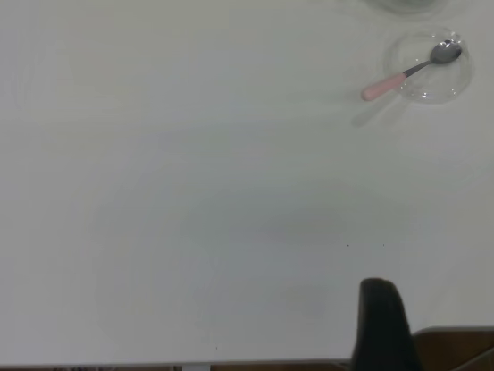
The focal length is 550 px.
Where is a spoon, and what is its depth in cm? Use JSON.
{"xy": [447, 51], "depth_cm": 58.3}
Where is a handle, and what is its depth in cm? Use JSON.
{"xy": [372, 92], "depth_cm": 56.5}
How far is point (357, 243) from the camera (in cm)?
49.7
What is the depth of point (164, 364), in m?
0.460
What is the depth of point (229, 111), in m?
0.560
